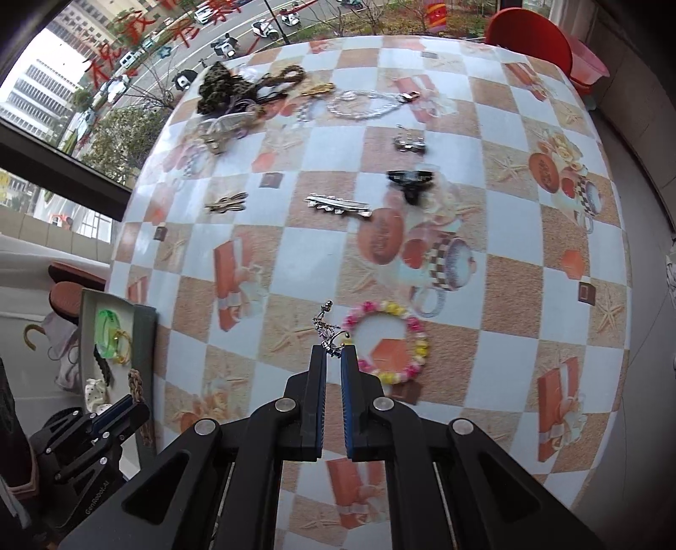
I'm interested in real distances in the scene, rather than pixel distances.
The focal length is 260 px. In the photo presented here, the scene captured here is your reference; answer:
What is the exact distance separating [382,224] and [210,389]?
0.24 m

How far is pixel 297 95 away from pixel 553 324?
401 mm

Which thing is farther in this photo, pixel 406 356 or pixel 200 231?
pixel 200 231

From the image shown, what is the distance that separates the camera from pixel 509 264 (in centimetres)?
18.9

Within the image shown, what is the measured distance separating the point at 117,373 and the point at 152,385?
0.09 metres

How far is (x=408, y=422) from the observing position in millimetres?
64

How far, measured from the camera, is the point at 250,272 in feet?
0.82

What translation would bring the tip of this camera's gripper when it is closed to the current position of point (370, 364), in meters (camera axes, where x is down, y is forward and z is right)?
(0.026, 0.078, 0.032)

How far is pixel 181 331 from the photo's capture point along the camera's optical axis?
0.865ft

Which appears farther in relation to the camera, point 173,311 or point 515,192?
point 173,311

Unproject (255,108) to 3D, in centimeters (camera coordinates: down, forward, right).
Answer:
(-24.5, 28.0, -10.3)

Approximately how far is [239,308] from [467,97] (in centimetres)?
36.4

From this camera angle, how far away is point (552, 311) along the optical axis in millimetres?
171

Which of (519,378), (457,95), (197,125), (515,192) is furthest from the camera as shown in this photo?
(197,125)

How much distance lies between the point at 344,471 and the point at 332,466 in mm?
12

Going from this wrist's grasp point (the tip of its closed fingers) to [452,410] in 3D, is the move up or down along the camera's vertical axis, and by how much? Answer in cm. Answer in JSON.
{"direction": "down", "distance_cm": 6.5}

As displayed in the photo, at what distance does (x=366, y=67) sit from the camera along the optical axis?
10.47 inches

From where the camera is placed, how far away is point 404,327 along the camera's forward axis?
206mm

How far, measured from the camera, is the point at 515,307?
18.3cm

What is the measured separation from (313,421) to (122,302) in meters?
0.38

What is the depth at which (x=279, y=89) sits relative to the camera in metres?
0.29

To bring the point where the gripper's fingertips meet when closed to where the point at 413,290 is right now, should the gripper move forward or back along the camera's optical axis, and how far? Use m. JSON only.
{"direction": "forward", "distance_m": 0.080}

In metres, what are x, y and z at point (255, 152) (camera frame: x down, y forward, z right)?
(-0.167, 0.278, -0.092)

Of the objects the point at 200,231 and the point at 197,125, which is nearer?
the point at 200,231

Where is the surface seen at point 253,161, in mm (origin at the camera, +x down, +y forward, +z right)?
(-152, 276, -93)

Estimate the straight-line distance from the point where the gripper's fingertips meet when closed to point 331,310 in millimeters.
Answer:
96

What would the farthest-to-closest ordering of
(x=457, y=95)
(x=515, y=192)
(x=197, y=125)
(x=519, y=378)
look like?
(x=197, y=125)
(x=457, y=95)
(x=515, y=192)
(x=519, y=378)
